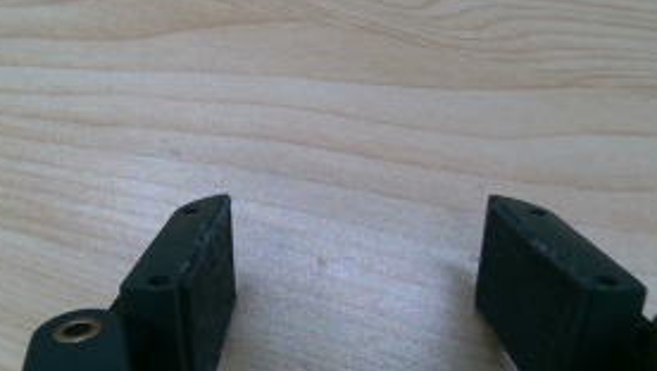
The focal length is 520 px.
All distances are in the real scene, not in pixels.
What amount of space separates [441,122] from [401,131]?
0.037 ft

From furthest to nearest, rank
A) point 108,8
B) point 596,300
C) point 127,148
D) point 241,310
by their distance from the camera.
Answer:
point 108,8
point 127,148
point 241,310
point 596,300

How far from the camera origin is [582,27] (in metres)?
0.157

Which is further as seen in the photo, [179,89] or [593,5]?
[593,5]

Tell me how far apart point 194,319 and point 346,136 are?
2.91 inches

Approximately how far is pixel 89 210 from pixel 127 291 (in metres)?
0.062

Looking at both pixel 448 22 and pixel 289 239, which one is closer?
pixel 289 239

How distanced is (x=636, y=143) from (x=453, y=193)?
51mm

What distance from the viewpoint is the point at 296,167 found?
0.128 metres

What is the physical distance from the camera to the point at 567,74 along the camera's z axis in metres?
0.146

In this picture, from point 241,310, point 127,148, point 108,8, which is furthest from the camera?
point 108,8

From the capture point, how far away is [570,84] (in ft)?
0.474

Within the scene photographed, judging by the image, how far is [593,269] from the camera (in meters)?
0.071

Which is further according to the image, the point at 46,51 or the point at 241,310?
the point at 46,51

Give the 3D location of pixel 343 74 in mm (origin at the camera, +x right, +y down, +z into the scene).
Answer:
(4, -30, 144)

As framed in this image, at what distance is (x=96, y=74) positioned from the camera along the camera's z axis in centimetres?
14.1

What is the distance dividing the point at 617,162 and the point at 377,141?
60mm

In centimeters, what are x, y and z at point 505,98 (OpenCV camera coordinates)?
(4.7, -2.3, 14.1)

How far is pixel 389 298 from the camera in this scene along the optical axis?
0.111m

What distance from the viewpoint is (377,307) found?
110 millimetres

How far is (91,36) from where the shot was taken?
0.488 feet

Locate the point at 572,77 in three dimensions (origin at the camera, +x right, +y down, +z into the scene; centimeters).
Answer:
(6.7, -3.0, 14.6)

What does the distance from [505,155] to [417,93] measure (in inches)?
1.12
